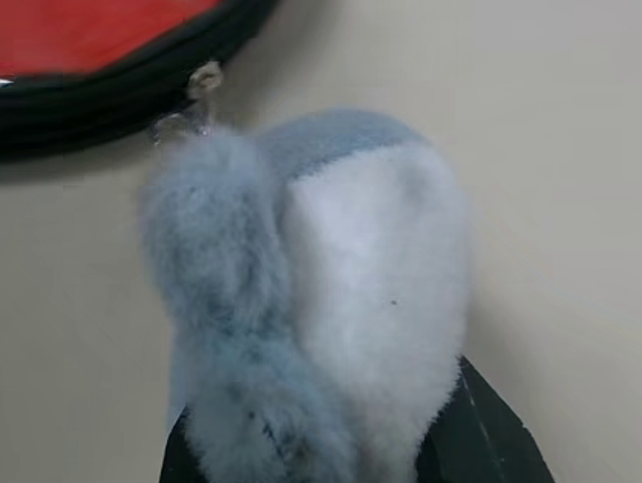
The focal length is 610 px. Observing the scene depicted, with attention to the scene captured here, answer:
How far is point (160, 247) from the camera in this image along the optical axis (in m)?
0.06

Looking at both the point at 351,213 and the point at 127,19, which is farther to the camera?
the point at 127,19

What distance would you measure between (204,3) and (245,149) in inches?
5.37

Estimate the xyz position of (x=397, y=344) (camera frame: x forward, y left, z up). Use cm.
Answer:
(6.6, -0.8, -1.1)

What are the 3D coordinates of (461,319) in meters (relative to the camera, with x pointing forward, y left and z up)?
(0.076, -0.017, -0.010)

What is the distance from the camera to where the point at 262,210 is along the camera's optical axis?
64mm

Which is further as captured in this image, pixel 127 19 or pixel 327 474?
pixel 127 19

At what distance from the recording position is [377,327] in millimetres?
66

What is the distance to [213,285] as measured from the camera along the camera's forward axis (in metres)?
0.06

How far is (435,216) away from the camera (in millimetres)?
75

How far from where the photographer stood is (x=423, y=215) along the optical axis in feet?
0.24

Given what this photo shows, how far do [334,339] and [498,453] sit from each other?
22 millimetres

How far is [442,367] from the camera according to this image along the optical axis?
0.07 m

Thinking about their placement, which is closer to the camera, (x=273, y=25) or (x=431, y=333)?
(x=431, y=333)

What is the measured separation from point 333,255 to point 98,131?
0.433ft

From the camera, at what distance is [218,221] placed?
0.06 meters

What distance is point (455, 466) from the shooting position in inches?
2.52

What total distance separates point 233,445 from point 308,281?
0.02 m

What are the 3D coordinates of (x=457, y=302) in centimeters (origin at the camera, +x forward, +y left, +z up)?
(7.4, -1.6, -0.7)

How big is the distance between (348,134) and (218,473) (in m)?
0.05
